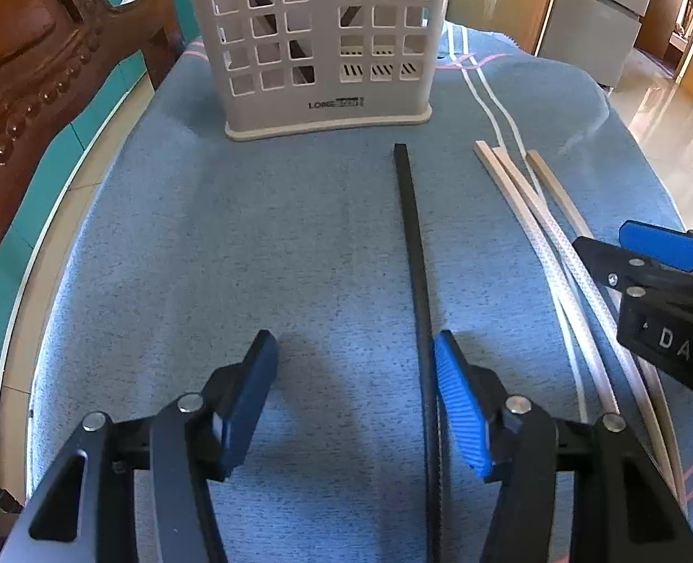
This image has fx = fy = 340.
Tell me: the spot at x=328, y=410 or the spot at x=502, y=206, which is nearer the camera? the spot at x=328, y=410
Tell me: the spot at x=434, y=455 or the spot at x=154, y=318, which is nearer the camera? the spot at x=434, y=455
Give me the direct distance from the spot at x=127, y=375 to the spot at x=67, y=306. about 4.2cm
For this image, determine the depth of the spot at x=127, y=375. about 11.6cm
Depth to the spot at x=67, y=306, please. about 11.4cm
